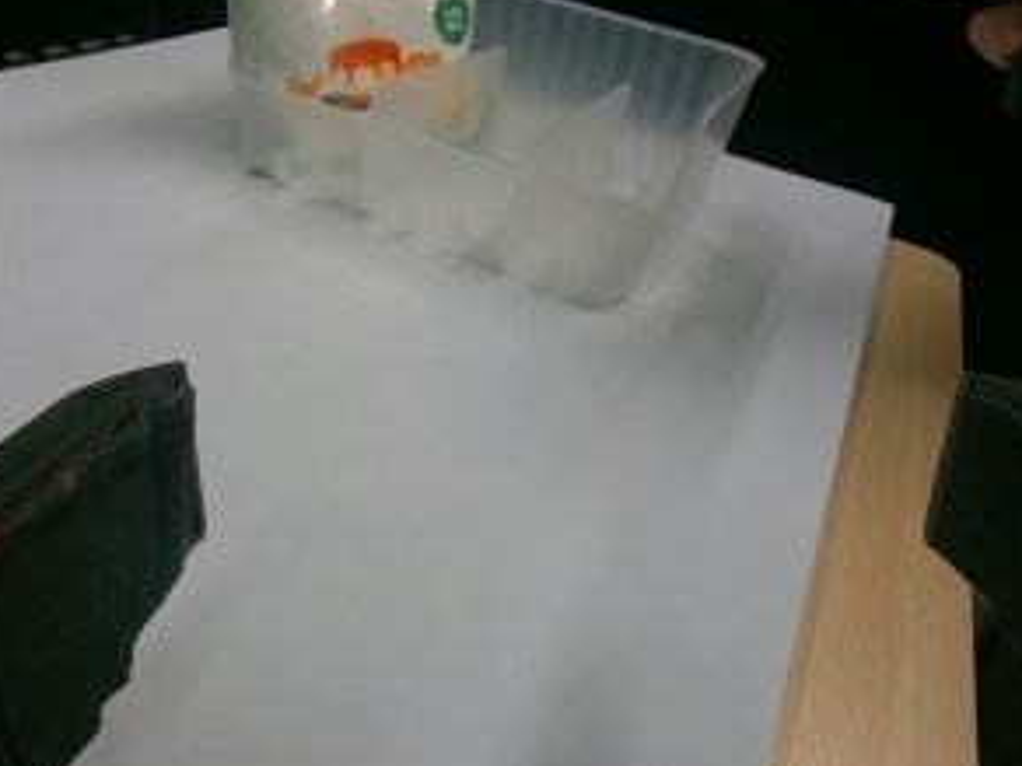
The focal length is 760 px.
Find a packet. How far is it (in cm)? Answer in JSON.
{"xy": [362, 12], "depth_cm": 37.3}
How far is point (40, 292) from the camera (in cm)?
28.5
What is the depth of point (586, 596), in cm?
21.1
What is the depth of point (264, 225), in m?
0.349
